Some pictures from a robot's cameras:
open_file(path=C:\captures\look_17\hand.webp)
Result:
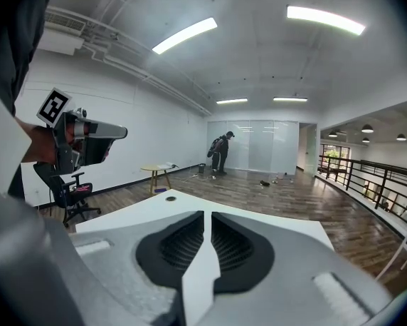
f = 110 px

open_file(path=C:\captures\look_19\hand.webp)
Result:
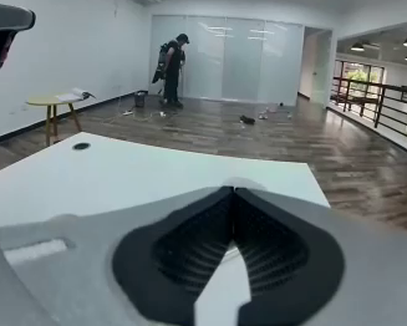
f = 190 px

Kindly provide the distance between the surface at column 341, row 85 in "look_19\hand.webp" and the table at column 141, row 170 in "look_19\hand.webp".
roughly 17.1 ft
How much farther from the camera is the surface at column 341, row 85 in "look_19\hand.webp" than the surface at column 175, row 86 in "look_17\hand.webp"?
2.0 ft
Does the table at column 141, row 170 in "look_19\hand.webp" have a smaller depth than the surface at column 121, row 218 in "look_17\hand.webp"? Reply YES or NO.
NO
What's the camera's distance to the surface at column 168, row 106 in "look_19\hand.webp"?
roughly 12.7 ft
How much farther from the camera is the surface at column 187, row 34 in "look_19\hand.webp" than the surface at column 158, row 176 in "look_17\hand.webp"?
2.7 ft
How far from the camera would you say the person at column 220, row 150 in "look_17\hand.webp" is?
roughly 12.3 ft
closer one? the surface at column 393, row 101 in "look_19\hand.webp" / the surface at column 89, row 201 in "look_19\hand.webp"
the surface at column 89, row 201 in "look_19\hand.webp"
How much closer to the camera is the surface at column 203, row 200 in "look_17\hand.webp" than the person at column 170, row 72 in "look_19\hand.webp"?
9.4 ft
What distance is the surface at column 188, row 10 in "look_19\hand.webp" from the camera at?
roughly 12.3 ft
